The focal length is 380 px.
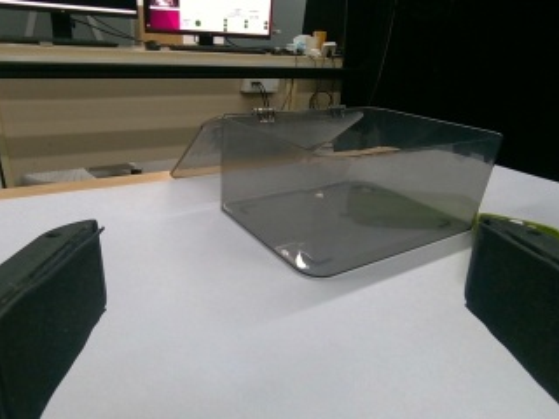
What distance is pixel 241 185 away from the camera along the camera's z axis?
35.1 cm

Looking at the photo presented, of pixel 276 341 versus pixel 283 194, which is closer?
pixel 276 341

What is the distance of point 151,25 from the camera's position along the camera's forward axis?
165.3cm

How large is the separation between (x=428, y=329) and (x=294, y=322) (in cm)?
8.9

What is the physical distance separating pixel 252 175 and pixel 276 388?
185 millimetres

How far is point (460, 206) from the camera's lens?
1.242 ft

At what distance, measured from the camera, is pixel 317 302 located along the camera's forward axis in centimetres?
27.0

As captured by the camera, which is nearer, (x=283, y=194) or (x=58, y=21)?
(x=283, y=194)

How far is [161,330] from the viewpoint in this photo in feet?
0.746

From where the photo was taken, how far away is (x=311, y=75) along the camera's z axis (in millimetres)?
1397

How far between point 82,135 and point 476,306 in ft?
4.937

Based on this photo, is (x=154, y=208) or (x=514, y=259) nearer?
(x=514, y=259)

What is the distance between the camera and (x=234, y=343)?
0.226 m

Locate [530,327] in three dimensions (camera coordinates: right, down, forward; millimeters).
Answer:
(49, 23, 79)

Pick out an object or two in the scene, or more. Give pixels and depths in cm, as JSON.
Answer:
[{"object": "box", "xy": [364, 194], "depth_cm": 28.5}]

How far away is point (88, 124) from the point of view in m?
1.339

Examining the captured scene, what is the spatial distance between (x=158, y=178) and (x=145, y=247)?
22.8 centimetres

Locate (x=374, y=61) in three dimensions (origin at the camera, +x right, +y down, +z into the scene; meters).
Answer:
(0.366, -0.574, 1.507)
